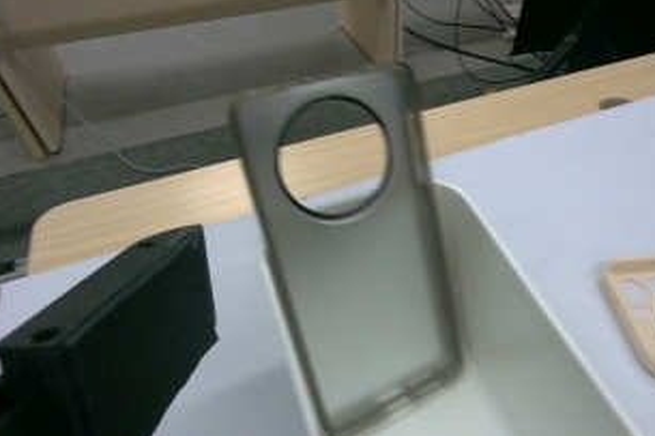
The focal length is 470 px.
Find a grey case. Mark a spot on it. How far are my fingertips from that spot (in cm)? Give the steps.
Where the fingertips would meet: at (443, 233), depth ≈ 11.2 cm
Grey case: at (355, 263), depth ≈ 21.0 cm
Forward = object depth - fingertip depth = 21.0 - 11.2 = 9.8 cm
Right of the fingertips ≈ -3.0 cm
Down from the fingertips ≈ 1.9 cm
Total distance = √(forward² + right² + down²) = √(9.8² + (-3.0)² + 1.9²) = 10.4 cm
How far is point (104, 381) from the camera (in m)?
0.060
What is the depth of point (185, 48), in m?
2.051
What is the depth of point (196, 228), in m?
0.087
